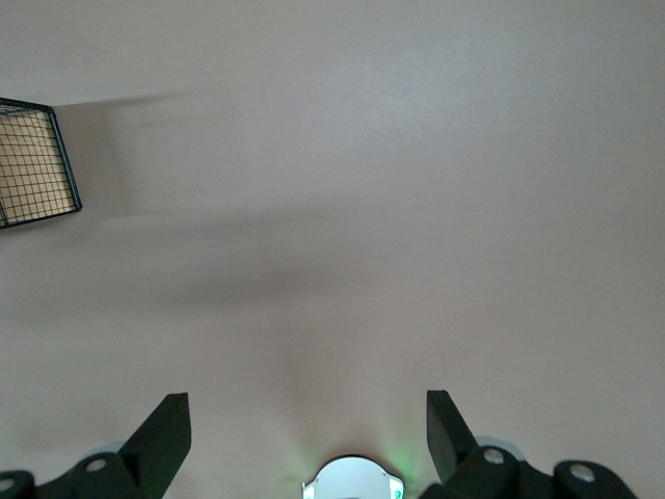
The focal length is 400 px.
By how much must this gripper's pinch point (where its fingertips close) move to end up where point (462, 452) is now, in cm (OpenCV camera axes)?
(4.7, -0.3, -5.1)

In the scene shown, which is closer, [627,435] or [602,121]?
[602,121]

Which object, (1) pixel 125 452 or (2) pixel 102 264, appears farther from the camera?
(2) pixel 102 264

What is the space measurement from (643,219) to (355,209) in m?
0.447

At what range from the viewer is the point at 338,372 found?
700 mm

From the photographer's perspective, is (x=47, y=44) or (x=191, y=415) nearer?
(x=47, y=44)

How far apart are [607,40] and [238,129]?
53.7 cm

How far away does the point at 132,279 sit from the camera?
0.664 meters

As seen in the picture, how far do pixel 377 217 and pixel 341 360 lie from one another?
0.837ft

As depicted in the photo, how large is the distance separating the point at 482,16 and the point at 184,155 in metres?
0.473

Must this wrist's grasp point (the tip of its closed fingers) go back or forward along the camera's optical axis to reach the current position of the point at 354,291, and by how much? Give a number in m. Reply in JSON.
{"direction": "forward", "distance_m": 0.497}

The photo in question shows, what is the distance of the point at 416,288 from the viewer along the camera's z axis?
65.6cm

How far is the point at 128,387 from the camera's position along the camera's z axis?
0.717 m

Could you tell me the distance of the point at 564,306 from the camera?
65.9 centimetres

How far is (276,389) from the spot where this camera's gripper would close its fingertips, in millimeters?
586

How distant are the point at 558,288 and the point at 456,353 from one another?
197mm

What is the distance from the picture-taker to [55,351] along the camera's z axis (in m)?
0.703

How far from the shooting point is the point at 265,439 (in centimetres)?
74.0

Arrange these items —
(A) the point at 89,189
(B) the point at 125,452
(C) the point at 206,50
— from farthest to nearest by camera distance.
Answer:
(A) the point at 89,189 → (C) the point at 206,50 → (B) the point at 125,452

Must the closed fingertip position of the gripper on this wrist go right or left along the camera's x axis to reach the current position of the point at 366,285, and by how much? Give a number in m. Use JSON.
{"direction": "right", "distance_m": 0.062}

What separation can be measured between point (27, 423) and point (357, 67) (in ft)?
2.815

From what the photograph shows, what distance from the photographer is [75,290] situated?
67.2 cm

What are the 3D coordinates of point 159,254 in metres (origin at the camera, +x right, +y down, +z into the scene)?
(-0.285, 0.005, 0.652)

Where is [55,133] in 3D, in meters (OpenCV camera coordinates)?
(-0.419, -0.176, 0.596)

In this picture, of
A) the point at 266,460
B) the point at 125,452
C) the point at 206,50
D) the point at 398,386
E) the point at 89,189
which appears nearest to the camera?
the point at 125,452

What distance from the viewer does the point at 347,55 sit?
56.9 centimetres

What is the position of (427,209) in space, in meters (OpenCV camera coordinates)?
(0.143, -0.064, 0.622)
